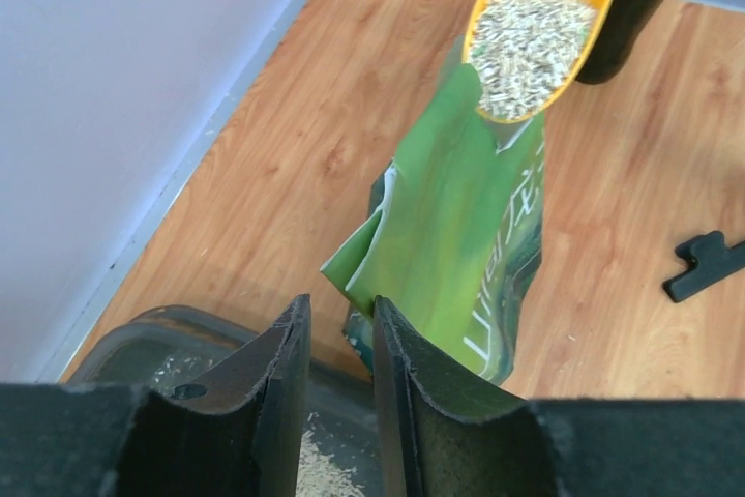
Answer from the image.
measured fingertip distance to the small black clip at (716, 261): 433 mm
sideways alignment to the yellow scoop at (588, 46): right: 113 mm
measured fingertip distance to the green bag at (442, 253): 70 mm
